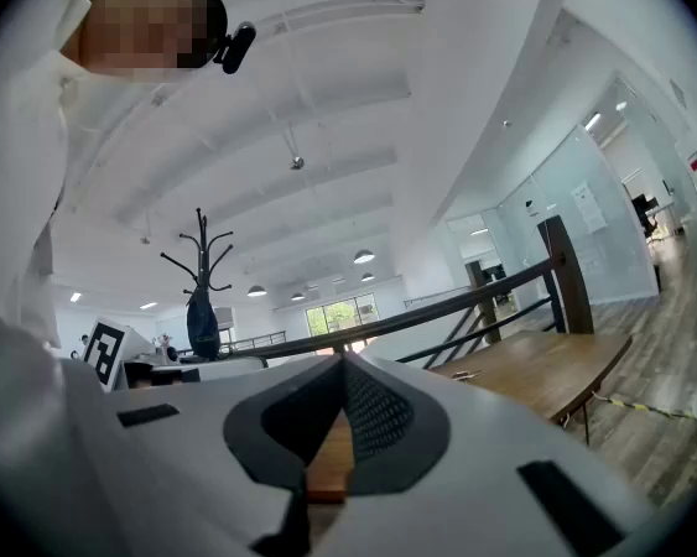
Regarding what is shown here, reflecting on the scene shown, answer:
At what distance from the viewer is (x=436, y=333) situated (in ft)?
7.829

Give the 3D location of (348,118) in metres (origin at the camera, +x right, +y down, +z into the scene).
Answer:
(-0.005, -2.328, 2.201)

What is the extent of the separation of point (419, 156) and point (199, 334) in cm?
318.4

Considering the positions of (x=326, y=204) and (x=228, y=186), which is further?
(x=326, y=204)

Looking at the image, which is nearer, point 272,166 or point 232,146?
point 232,146

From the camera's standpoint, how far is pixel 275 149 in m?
2.457

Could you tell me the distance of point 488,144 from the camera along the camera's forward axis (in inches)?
50.34

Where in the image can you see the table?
(546, 376)

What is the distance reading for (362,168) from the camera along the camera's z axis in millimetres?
3215

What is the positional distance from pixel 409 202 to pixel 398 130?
1396 millimetres

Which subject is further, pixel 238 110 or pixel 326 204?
pixel 326 204

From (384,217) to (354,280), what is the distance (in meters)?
2.891

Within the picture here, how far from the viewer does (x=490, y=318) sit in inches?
85.91

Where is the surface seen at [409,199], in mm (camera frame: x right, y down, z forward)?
(1208, -1552, 3443)

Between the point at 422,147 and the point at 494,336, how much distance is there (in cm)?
277.6

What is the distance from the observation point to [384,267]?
716.2cm

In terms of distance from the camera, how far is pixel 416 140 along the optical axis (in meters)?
2.248

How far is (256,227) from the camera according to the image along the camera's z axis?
4105mm
